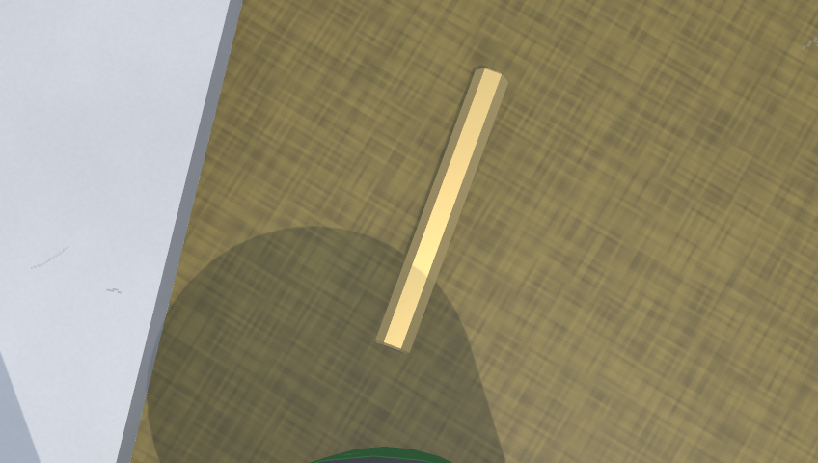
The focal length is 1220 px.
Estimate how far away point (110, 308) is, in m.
0.25
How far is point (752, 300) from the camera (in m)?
0.26
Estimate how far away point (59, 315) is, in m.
0.25
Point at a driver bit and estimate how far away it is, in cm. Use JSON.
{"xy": [442, 211], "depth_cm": 25.9}
